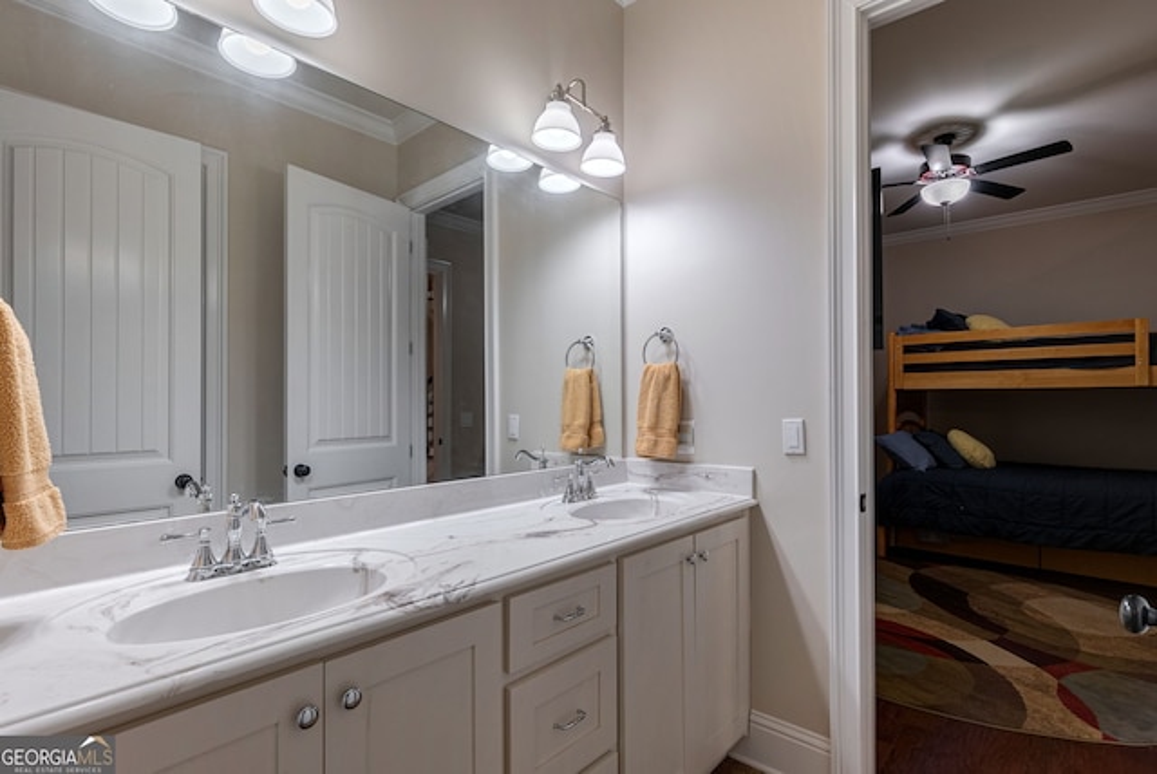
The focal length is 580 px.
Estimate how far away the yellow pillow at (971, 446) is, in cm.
421.1
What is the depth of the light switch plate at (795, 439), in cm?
179.3
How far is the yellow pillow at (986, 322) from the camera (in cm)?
419.9
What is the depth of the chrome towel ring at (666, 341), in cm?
211.3
